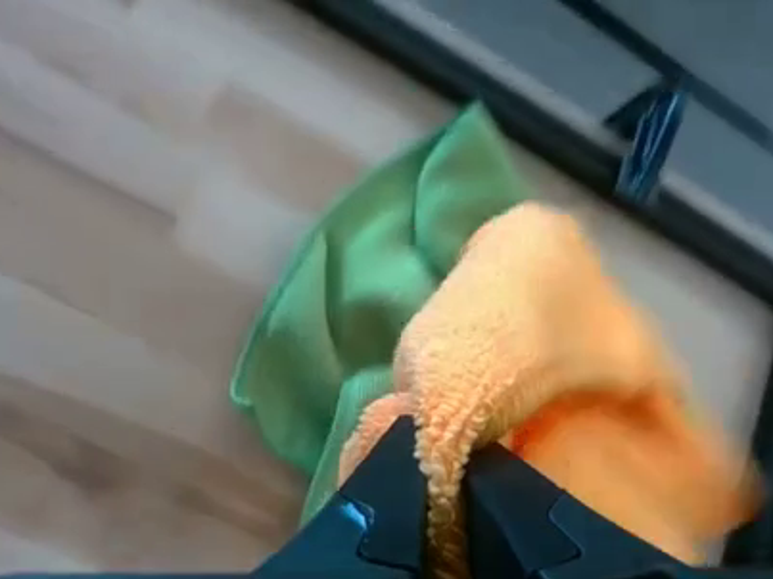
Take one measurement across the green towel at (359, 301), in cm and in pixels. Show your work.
Actual size ≈ 18.4 cm
Edge pixels: (267, 444), (484, 111)
Size in the image = √((484 − 267)² + (444 − 111)²) = 397 px
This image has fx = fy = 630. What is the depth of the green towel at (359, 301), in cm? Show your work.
Distance = focal length × actual size / size in the image = 630 × 18.4 / 397 = 29.2 cm
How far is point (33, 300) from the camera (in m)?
0.26
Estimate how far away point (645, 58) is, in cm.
155.6
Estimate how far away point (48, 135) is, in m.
0.27
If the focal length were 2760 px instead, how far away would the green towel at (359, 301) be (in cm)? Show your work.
Distance = focal length × actual size / size in the image = 2760 × 18.4 / 397 = 127.9 cm
